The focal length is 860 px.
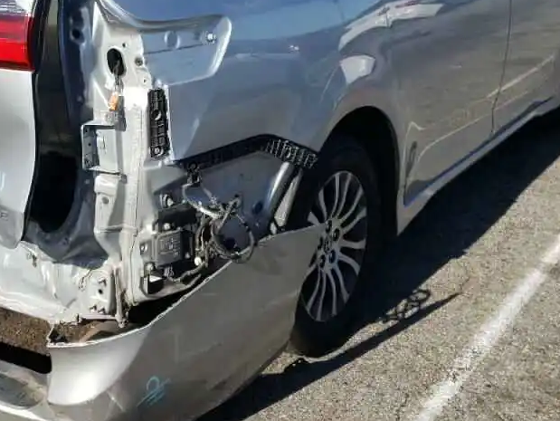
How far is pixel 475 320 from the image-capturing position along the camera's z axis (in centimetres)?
364

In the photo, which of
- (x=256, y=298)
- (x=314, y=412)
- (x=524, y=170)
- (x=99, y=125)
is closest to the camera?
(x=99, y=125)

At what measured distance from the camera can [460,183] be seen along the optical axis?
5174 mm

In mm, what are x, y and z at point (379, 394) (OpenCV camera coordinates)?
(339, 637, 3128)

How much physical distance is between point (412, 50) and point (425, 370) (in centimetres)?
120

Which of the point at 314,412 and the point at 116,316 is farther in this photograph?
the point at 314,412

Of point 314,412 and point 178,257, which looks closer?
point 178,257

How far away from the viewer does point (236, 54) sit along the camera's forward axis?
7.76 feet

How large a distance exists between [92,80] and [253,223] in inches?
27.5

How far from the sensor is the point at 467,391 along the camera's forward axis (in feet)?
10.4

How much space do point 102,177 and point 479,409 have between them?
164 cm

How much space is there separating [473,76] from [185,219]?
2.18 metres

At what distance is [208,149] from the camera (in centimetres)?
230

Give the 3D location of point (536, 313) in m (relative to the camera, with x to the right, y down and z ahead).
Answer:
(1.04, 0.41, 3.72)

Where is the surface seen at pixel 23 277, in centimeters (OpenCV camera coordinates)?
(-72, 19, 239)

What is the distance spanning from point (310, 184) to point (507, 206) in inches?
91.5

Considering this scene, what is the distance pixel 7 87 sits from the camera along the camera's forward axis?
2.01m

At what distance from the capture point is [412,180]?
3677mm

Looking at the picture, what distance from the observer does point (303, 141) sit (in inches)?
107

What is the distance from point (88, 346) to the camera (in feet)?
7.23

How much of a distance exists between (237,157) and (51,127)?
22.7 inches

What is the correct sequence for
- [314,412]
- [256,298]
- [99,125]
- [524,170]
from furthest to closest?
[524,170], [314,412], [256,298], [99,125]

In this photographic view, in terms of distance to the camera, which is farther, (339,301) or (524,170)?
(524,170)
